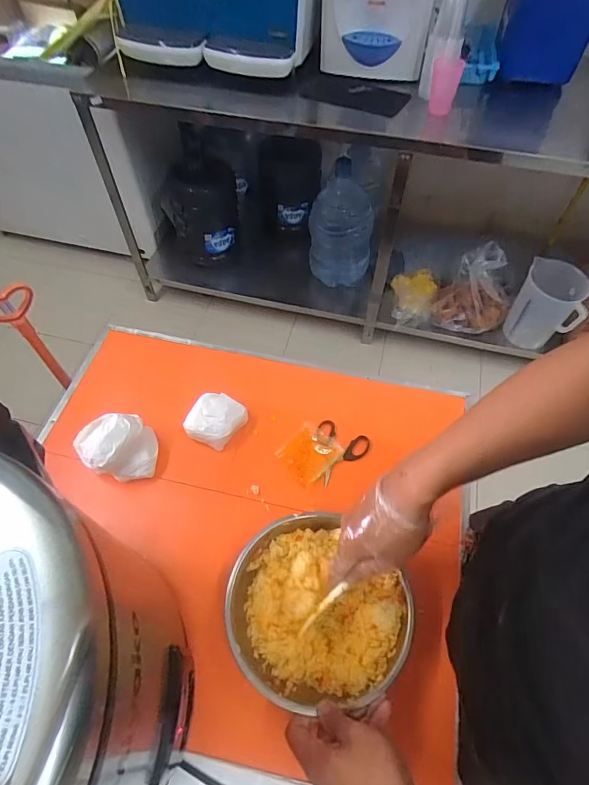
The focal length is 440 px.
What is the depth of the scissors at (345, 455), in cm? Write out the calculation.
Edge pixels: (325, 419), (325, 486)
Physical span across the view ≈ 10.6 cm
Apparent span = 486 - 419 = 67 px
Distance from the camera = focal length · physical span / apparent span = 440 · 10.6 / 67 = 69.6 cm
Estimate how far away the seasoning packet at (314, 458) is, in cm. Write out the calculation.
Edge pixels: (293, 476), (334, 435)
Physical span across the view ≈ 9.4 cm
Apparent span = √((334 - 293)² + (476 - 435)²) = 58 px
Distance from the camera = focal length · physical span / apparent span = 440 · 9.4 / 58 = 71.3 cm
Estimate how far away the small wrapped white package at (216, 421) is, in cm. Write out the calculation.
Edge pixels: (229, 396), (200, 443)
Physical span across the view ≈ 8.9 cm
Apparent span = √((229 - 200)² + (443 - 396)²) = 55 px
Distance from the camera = focal length · physical span / apparent span = 440 · 8.9 / 55 = 71.2 cm
